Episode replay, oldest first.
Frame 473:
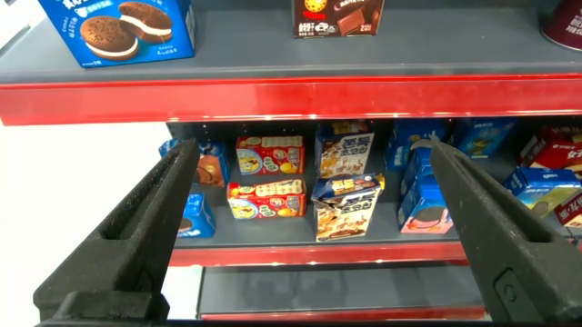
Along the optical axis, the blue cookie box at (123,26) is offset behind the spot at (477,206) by 17.3 centimeters.
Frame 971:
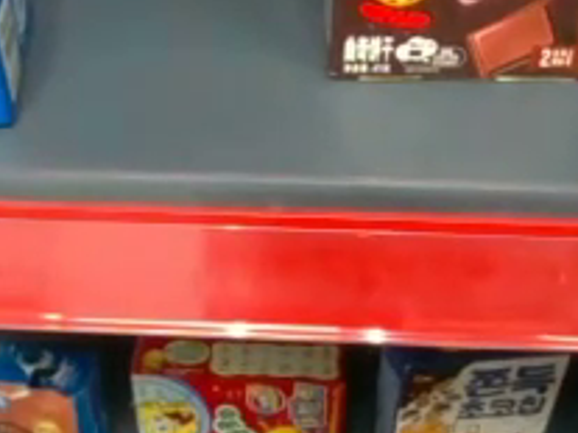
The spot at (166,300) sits 29.0 centimeters from the camera.
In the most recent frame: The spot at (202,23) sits 35.4 centimeters from the camera.
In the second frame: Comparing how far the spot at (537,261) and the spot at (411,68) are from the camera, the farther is the spot at (411,68).
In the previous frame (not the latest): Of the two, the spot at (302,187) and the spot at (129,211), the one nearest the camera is the spot at (129,211).
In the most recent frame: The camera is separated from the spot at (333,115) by 31.0 centimeters.
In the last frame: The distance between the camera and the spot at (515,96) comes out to 31.9 centimeters.
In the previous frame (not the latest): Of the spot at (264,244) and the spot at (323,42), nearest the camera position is the spot at (323,42).
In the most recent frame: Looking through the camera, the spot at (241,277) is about 28.7 centimeters away.
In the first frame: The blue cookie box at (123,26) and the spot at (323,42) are 19.7 centimeters apart.
